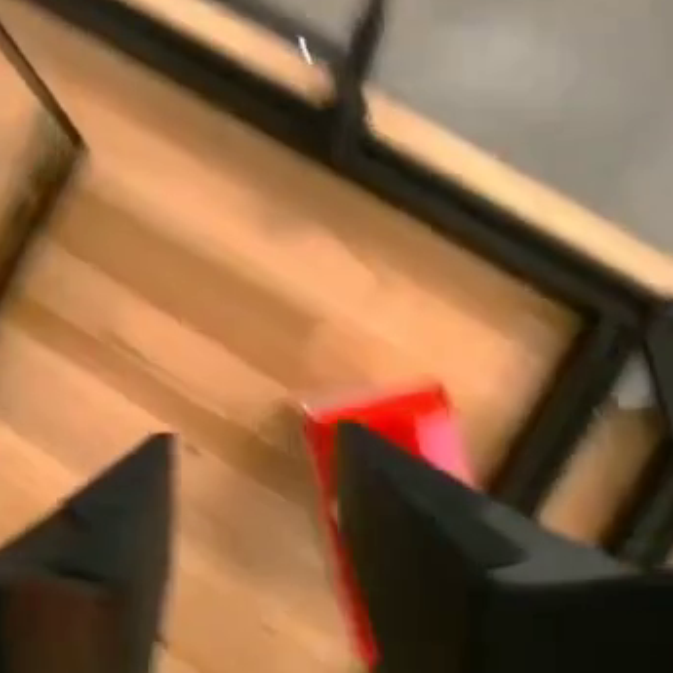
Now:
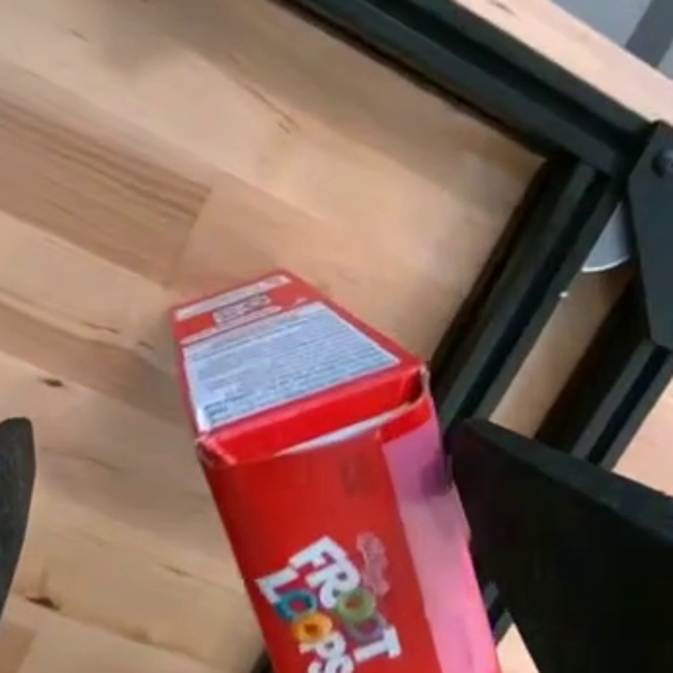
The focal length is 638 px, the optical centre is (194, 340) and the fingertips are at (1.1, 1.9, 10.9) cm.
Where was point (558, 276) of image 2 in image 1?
[596, 408]
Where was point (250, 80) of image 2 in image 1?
[359, 251]
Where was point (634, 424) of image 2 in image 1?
out of view
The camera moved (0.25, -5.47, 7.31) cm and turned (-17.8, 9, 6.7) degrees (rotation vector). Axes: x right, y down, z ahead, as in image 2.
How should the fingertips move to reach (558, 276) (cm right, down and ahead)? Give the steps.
Same point in image 1: (596, 408)
Lens distortion: small
Without the rotation = (596, 408) rotated by (17.8, -9, -6.7) degrees = (469, 171)
Parallax in y = 171 - 276 = -105 px
Pixels from centre = 171 - 340 = -169 px
Depth = (focal length * move down - pixels from centre * move ahead) / parallax = (638 * (-5.47) - (-169) * 7.31) / (-105) = (-3489.86 - (-1235.39)) / (-105) = -2254.47 / (-105) = 21.5 cm
Right of the camera = (x - centre x) * depth / focal length = (558 - 194) * 21.5 / 638 = 12.3 cm
Down from the camera = (y - centre y) * depth / focal length = (276 - 340) * 21.5 / 638 = -2.2 cm
From the fingertips = (right, down, depth) - fingertips = (12.3, -2.2, 21.5) - (1.1, 1.9, 10.9) = (11.2, -4.1, 10.6) cm
If I closed now, would that point be between the fingertips? no
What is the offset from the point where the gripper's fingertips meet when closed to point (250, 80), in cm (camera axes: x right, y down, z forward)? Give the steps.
Same point in image 1: (359, 251)
Lens distortion: small
Without the rotation = (359, 251) rotated by (17.8, -9, -6.7) degrees = (242, 23)
Parallax in y = 23 - 80 = -57 px
Pixels from centre = 23 - 340 = -317 px
Depth = (focal length * move down - pixels from centre * move ahead) / parallax = (638 * (-5.47) - (-317) * 7.31) / (-57) = (-3489.86 - (-2317.27)) / (-57) = -1172.59 / (-57) = 20.6 cm
Right of the camera = (x - centre x) * depth / focal length = (250 - 194) * 20.6 / 638 = 1.8 cm
Down from the camera = (y - centre y) * depth / focal length = (80 - 340) * 20.6 / 638 = -8.4 cm
From the fingertips = (right, down, depth) - fingertips = (1.8, -8.4, 20.6) - (1.1, 1.9, 10.9) = (0.7, -10.3, 9.7) cm
If I closed now, would that point be between the fingertips? no
